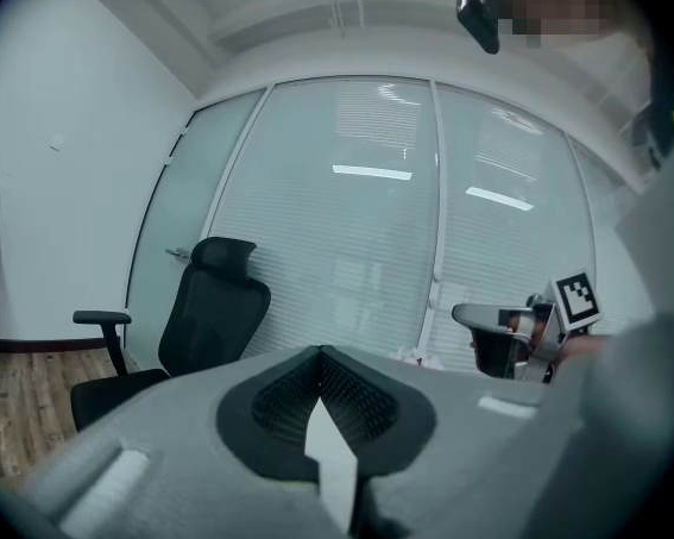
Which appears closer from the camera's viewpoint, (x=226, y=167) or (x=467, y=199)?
(x=467, y=199)

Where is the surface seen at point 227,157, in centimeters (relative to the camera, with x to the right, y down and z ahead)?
(-66.3, -68.9, 87.0)

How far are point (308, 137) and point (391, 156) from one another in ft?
1.465

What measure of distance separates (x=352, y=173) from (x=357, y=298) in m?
0.547

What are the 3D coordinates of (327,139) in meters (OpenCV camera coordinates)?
(-0.038, -0.660, 0.788)

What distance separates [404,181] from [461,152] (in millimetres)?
359

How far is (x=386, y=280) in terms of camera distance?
68.5cm

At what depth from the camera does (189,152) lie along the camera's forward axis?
3.201 ft

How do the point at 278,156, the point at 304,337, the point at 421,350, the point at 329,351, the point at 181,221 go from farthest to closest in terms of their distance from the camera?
the point at 181,221
the point at 278,156
the point at 304,337
the point at 421,350
the point at 329,351

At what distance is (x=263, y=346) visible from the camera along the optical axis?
72.0 centimetres

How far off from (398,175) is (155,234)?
1.638 m

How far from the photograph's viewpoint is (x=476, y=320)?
189mm

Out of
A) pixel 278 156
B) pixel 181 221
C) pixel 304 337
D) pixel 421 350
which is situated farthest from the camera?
pixel 181 221

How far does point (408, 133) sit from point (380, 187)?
1.164 feet

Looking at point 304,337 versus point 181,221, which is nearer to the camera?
point 304,337

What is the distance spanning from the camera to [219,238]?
0.695 meters

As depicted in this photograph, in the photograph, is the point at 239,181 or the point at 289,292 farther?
the point at 239,181

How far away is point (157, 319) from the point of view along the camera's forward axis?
0.852m

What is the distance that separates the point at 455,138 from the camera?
0.694m

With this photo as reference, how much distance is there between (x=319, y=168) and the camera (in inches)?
30.52

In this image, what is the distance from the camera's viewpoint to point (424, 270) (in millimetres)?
667

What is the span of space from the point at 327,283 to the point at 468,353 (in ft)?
2.086

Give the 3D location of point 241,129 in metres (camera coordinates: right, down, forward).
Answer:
(-0.608, -0.923, 0.887)
